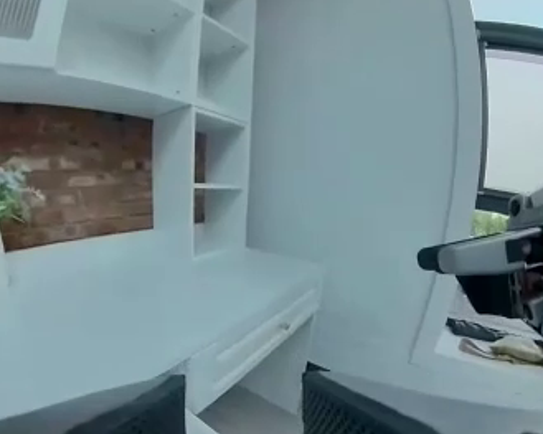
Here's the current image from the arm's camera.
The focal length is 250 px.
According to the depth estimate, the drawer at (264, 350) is 571 mm from the camera.
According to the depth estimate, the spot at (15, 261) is 499 mm from the camera.
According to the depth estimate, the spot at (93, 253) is 717 mm from the camera.
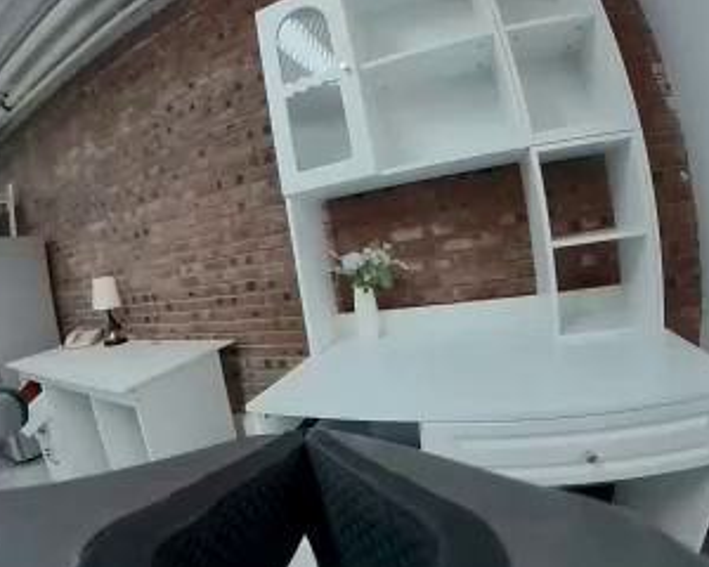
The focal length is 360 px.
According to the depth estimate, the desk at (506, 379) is 760 mm from the camera.
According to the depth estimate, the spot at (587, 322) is 983 mm from the camera.
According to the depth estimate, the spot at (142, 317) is 1809 mm from the camera.
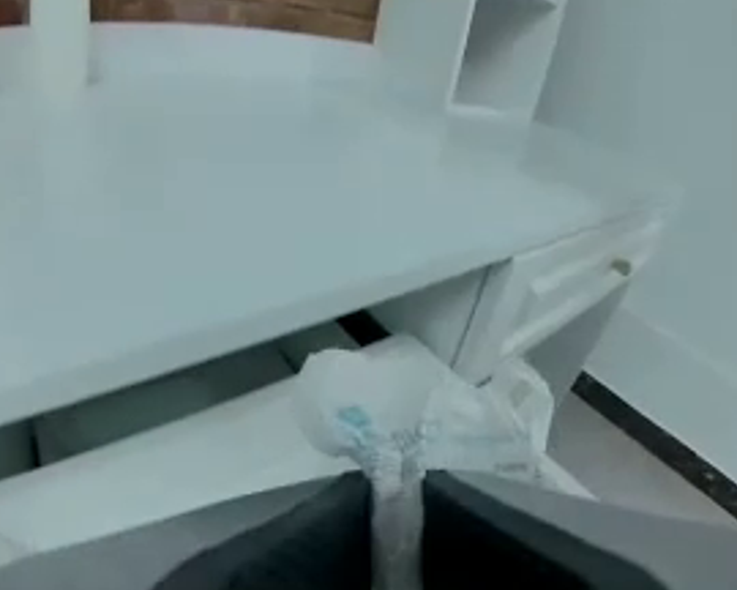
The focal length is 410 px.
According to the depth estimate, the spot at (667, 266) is 963 mm from the camera.
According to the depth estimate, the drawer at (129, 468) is 236 mm from the camera.
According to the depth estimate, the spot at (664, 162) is 899 mm from the camera.
